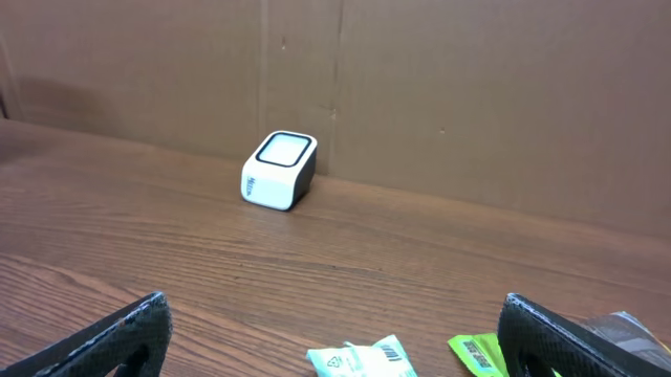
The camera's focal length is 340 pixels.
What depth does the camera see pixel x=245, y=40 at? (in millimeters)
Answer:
619
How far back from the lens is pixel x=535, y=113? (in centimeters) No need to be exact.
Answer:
54
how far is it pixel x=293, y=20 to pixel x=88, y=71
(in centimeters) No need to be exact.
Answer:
49
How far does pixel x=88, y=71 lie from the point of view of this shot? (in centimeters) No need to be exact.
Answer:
74
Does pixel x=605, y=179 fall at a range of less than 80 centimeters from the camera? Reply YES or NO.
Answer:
YES
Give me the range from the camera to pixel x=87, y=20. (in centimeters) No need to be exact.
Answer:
69
